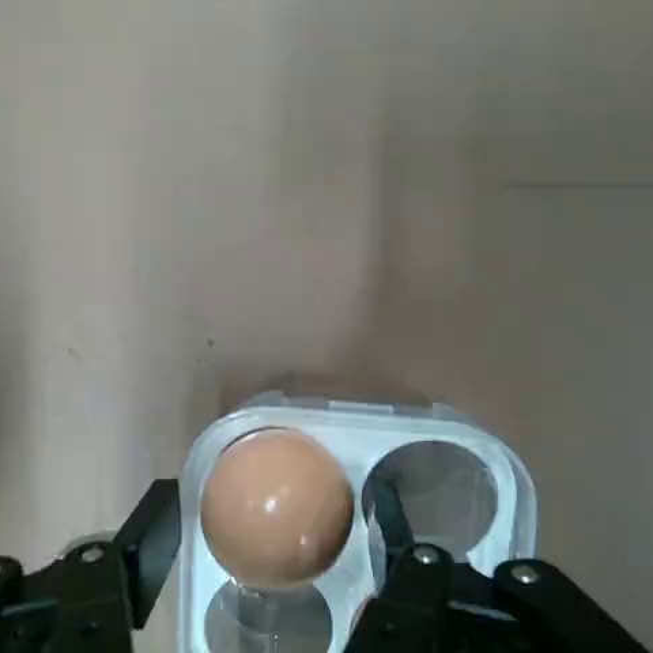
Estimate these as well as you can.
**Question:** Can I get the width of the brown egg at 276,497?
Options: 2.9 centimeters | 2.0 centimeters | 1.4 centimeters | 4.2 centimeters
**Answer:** 4.2 centimeters

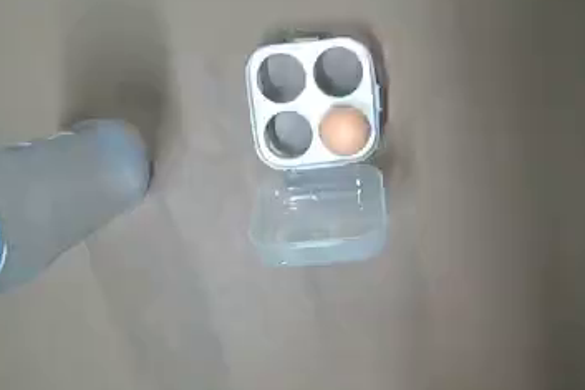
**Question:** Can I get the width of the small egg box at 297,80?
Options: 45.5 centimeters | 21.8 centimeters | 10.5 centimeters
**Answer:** 10.5 centimeters

